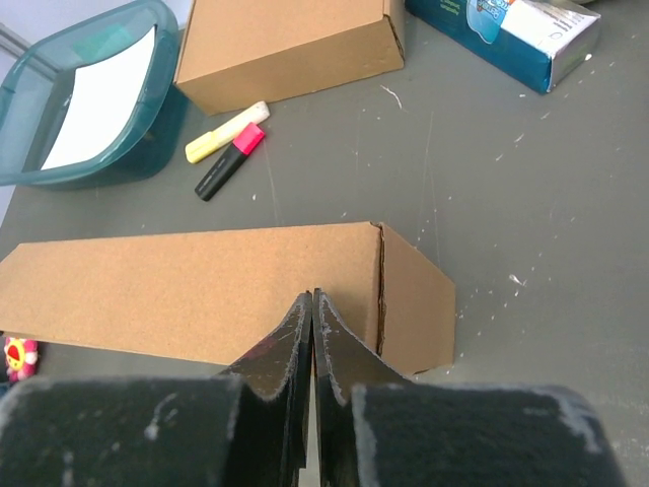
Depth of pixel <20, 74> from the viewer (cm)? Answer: 63.6
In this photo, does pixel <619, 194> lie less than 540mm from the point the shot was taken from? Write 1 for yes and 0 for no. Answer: 1
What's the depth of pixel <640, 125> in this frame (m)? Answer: 0.295
